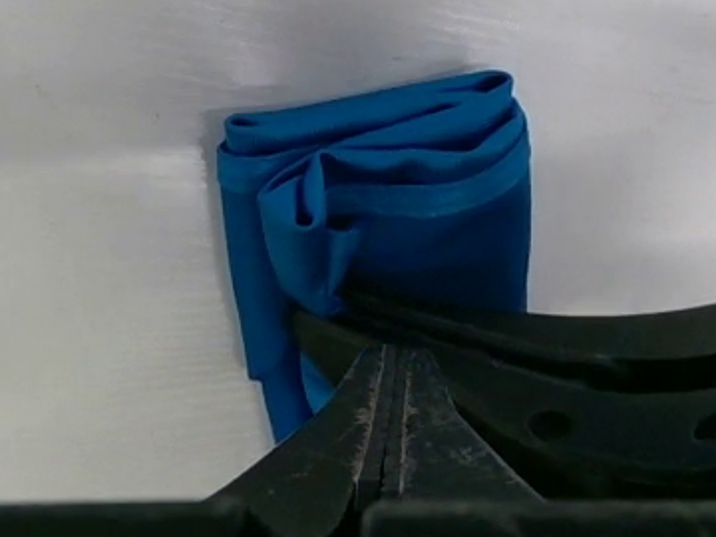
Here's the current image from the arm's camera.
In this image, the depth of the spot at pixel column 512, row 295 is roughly 21.4 centimetres.
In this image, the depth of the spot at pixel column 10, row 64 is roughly 15.6 centimetres.
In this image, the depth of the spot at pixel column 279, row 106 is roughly 18.2 centimetres.
